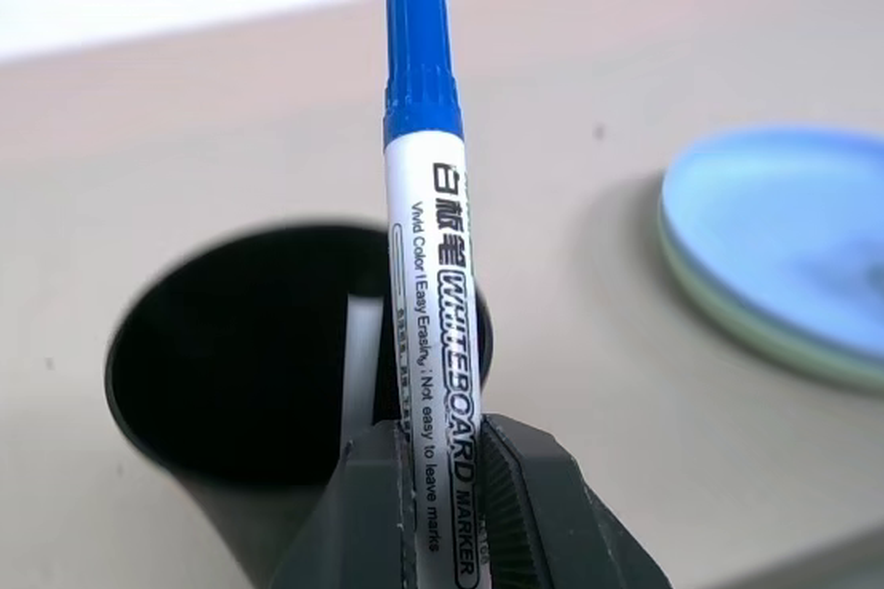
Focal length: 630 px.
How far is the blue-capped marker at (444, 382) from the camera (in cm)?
10.2
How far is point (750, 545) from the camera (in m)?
0.216
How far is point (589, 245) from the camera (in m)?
0.325
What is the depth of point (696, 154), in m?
0.328
